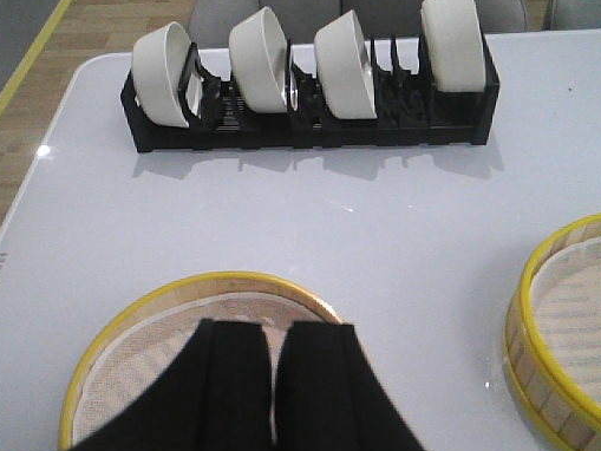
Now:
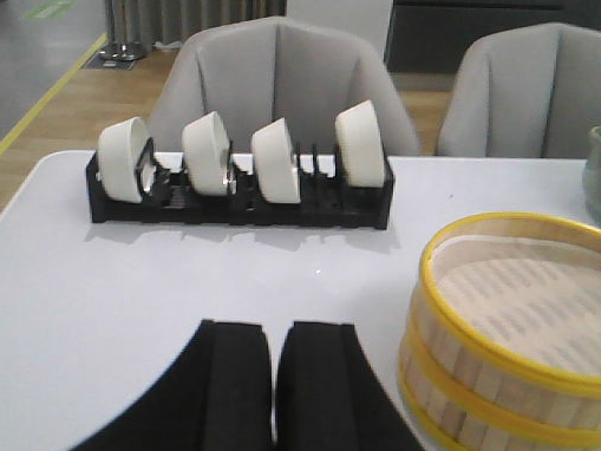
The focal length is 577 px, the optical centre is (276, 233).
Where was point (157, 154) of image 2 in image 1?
[205, 55]
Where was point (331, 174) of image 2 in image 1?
[414, 70]
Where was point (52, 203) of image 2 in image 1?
[94, 128]
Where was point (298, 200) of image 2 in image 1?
[373, 114]
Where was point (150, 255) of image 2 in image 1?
[203, 193]
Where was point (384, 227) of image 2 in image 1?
[483, 141]
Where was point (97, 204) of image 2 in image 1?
[140, 132]
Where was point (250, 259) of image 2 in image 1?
[318, 193]
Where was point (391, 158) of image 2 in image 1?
[491, 39]
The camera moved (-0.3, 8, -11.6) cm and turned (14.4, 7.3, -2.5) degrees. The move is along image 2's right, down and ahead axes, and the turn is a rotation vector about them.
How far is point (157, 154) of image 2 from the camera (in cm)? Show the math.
Same point in image 1: (205, 55)
Lens distortion: small
Without the rotation = (205, 55) rotated by (-14.4, -7.3, 2.5) degrees = (138, 199)
Disparity in y = 199 - 154 = 45 px
Pixels from centre = 199 - 233 = -34 px
Depth = (focal length * move down - pixels from centre * move ahead) / disparity = (577 * 8 - (-34) * (-11.6)) / 45 = (4616 - 394.4) / 45 = 4221.6 / 45 = 93.8 cm
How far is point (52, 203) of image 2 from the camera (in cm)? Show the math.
Same point in image 1: (94, 128)
Lens distortion: small
Without the rotation = (94, 128) rotated by (-14.4, -7.3, 2.5) degrees = (15, 263)
Disparity in y = 263 - 203 = 60 px
Pixels from centre = 263 - 233 = 30 px
Depth = (focal length * move down - pixels from centre * move ahead) / disparity = (577 * 8 - 30 * (-11.6)) / 60 = (4616 - (-348)) / 60 = 4964 / 60 = 82.7 cm
